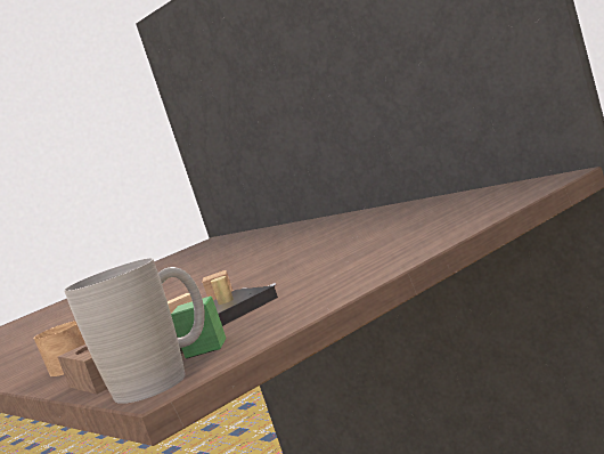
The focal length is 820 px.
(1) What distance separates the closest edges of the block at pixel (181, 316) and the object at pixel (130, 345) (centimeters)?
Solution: 2
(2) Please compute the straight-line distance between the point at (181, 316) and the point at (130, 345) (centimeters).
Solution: 11
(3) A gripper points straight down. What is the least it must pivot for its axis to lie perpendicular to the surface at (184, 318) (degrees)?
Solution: 89
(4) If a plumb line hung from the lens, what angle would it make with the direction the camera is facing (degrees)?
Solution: 83
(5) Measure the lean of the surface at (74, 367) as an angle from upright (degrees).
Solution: 0
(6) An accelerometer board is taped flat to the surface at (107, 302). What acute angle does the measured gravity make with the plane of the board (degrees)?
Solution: 1
